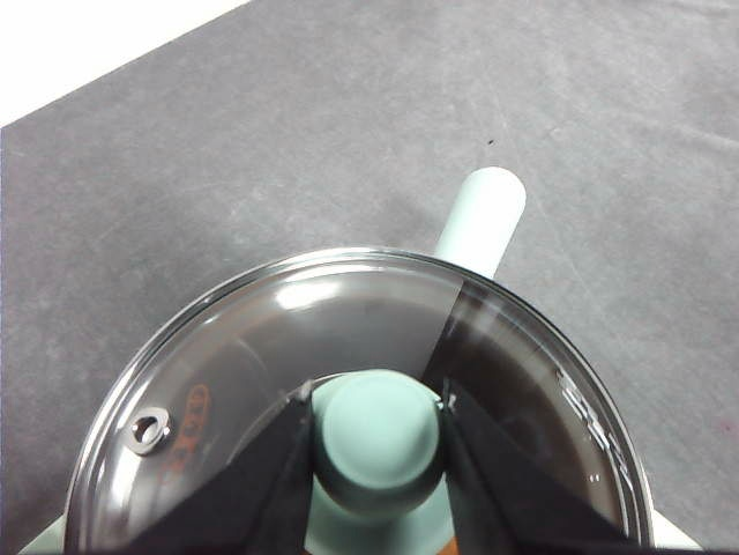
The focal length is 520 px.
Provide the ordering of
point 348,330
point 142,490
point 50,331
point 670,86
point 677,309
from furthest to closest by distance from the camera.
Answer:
point 670,86, point 677,309, point 50,331, point 348,330, point 142,490

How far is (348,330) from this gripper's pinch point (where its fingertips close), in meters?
0.059

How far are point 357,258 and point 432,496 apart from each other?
0.290ft

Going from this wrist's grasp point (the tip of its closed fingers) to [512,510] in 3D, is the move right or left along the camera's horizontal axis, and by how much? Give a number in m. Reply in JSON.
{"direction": "right", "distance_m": 0.018}

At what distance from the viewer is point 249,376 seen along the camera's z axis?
0.169 meters

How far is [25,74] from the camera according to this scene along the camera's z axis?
1.328 ft

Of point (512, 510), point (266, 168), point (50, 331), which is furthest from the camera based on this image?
point (266, 168)

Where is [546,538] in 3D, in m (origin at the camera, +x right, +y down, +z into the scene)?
(0.022, 0.033, 0.068)

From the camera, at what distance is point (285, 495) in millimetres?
94

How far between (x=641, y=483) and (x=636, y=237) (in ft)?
0.898

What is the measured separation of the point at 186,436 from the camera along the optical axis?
0.158 meters

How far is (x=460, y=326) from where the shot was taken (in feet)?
0.592

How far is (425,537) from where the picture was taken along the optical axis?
12.0 cm

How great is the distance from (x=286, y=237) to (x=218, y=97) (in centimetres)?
15.7

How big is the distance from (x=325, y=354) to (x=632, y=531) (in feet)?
0.339

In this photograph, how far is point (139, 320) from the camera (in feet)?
1.080

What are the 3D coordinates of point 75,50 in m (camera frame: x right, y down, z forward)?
(-0.243, -0.183, 0.423)

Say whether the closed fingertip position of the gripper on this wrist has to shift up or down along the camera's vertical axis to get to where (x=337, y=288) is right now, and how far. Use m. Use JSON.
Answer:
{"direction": "up", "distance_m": 0.026}

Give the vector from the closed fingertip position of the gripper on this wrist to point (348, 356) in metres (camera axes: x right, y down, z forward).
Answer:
(-0.011, -0.003, 0.055)

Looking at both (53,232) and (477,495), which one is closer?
(477,495)

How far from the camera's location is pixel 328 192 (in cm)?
39.2

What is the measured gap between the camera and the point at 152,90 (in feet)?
1.443

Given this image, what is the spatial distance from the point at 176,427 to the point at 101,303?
21.3 centimetres

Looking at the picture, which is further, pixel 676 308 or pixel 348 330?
pixel 676 308

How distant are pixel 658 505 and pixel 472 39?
1.355 feet

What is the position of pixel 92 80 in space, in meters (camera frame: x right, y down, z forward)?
(-0.240, -0.167, 0.444)
